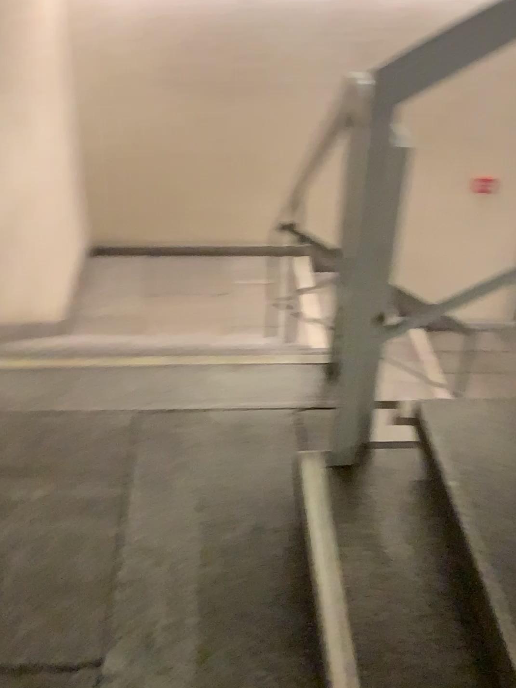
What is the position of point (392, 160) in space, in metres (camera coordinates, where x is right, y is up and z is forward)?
(0.26, 0.36, 1.48)

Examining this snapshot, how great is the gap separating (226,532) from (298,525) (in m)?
0.19

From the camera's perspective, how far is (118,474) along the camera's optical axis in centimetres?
210

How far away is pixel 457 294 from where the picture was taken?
1673 millimetres

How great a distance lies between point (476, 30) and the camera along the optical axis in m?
1.36

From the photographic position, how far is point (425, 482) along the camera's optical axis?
182 centimetres

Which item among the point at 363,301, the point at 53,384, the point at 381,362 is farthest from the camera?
the point at 53,384

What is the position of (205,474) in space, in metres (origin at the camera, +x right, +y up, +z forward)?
(-0.15, -0.36, 2.10)

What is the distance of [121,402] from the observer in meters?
2.37

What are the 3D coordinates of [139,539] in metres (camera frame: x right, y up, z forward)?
(-0.29, -0.49, 1.89)

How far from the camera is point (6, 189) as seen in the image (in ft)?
12.2

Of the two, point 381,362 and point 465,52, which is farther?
point 381,362

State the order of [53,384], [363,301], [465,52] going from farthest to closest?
[53,384]
[363,301]
[465,52]

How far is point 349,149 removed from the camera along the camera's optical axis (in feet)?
4.88

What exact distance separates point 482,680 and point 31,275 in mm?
3219

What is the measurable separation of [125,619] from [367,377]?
2.60 ft

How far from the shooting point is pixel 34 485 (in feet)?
6.74

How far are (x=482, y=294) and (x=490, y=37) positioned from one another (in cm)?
54

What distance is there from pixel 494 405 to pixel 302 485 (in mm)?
504

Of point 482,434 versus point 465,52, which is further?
point 482,434

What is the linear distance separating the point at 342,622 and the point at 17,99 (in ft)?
10.5

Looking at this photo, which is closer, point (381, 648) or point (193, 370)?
point (381, 648)

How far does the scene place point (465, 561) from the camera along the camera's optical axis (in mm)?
1480
